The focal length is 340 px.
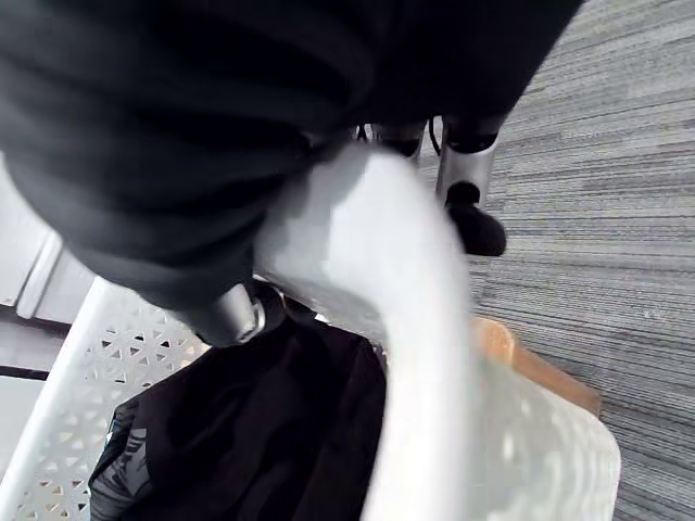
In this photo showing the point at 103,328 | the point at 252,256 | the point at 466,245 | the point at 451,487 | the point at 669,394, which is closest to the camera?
the point at 451,487

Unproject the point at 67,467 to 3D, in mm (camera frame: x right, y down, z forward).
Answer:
(-174, 126, 226)

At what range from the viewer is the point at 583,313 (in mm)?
689

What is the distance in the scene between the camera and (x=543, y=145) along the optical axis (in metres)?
0.914

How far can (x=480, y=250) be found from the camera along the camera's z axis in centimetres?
12.7

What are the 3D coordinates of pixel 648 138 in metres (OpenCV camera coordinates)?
(0.671, -0.293, 0.718)

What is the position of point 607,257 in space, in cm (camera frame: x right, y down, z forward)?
(56.1, -3.9, 69.8)

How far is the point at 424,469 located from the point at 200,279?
59 mm

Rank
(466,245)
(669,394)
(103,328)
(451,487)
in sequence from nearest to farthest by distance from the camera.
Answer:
(451,487), (466,245), (103,328), (669,394)

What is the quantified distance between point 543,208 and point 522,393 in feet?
2.861

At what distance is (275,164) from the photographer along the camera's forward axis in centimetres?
6.5

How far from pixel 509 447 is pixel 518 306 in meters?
0.775

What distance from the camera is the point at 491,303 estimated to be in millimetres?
852

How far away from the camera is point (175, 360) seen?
0.911ft

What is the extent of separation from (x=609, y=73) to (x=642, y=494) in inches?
36.07

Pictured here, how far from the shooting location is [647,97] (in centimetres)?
74.4

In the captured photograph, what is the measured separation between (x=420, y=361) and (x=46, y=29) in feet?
0.244

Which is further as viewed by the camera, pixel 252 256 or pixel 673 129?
pixel 673 129

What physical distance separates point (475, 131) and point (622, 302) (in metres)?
0.749

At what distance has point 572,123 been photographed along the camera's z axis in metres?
0.871

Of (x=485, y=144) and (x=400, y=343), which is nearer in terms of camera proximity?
(x=400, y=343)

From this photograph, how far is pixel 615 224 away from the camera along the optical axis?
0.711 metres
